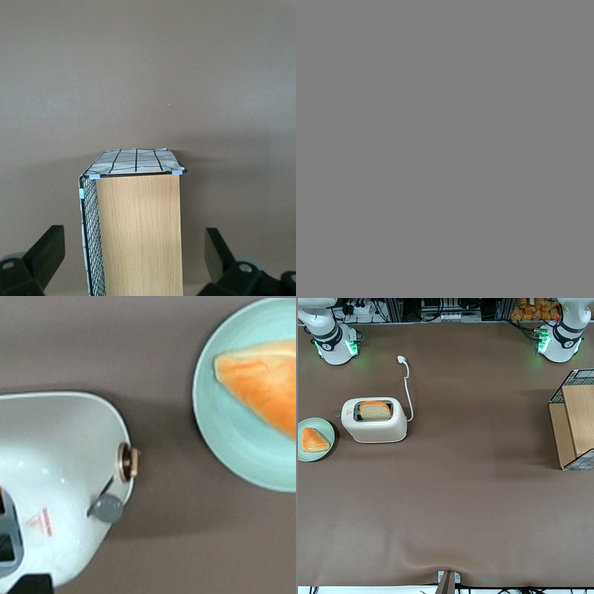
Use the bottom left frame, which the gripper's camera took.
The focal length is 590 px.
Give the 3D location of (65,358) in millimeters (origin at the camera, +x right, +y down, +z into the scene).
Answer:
(-82, -90, 618)

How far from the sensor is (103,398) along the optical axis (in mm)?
624

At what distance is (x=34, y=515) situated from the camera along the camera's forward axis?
1.620ft

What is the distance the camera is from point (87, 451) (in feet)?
1.72

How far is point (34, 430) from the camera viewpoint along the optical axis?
0.52 metres

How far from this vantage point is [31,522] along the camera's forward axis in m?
0.50

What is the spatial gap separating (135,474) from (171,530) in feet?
0.33

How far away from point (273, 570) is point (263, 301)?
29.7 centimetres

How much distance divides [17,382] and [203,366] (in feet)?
0.64

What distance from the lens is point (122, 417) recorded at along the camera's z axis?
2.059 ft

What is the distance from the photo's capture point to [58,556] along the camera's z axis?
1.647 feet

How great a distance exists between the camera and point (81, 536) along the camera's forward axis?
1.636ft

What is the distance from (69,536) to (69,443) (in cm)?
7.5

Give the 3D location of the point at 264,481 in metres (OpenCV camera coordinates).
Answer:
(0.118, 0.037, 0.597)

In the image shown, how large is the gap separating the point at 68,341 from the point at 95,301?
0.164 feet

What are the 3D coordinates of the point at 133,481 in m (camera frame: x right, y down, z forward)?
(-0.013, 0.037, 0.651)

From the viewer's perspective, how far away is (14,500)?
49.3 centimetres
